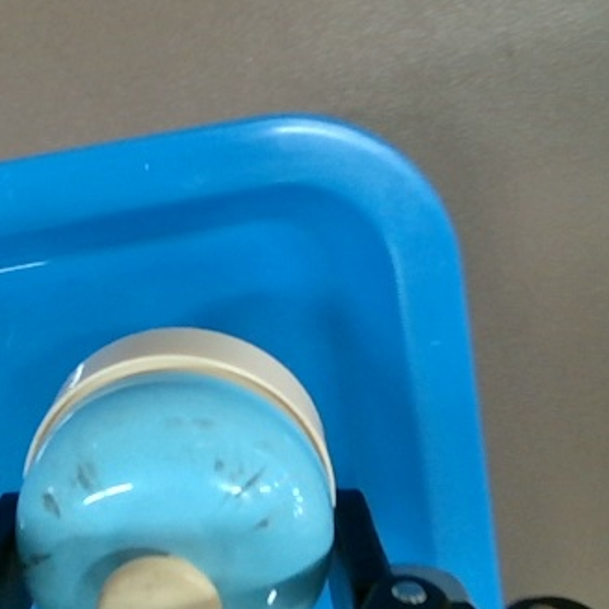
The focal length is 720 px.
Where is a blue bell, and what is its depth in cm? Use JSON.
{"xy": [177, 528], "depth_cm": 11.3}
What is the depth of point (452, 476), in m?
0.16
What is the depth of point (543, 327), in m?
0.19
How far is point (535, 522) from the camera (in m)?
0.20
